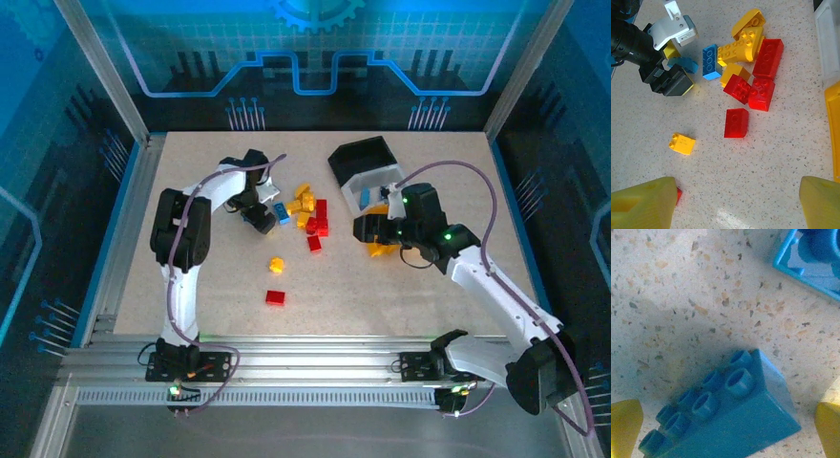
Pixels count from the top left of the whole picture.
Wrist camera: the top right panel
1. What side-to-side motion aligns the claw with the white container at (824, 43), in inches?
right: 4.5
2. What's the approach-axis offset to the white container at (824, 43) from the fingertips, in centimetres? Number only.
19.1
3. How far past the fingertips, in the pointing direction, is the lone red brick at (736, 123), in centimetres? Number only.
19.2
